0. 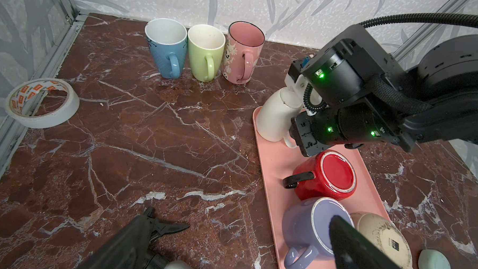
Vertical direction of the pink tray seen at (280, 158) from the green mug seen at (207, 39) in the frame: down
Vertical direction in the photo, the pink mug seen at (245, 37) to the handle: down.
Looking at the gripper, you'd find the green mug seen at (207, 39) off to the left in this shot.
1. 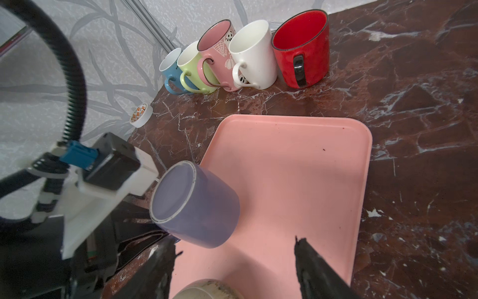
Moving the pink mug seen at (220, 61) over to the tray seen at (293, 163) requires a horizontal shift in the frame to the right.
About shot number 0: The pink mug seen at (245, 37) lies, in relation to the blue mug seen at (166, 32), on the right side of it in the image.
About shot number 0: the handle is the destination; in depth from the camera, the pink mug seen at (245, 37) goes closer
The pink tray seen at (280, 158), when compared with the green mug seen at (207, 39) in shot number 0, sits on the right.
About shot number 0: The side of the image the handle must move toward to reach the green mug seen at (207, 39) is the left.
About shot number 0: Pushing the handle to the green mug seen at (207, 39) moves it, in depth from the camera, farther
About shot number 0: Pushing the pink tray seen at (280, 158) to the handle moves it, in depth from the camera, closer
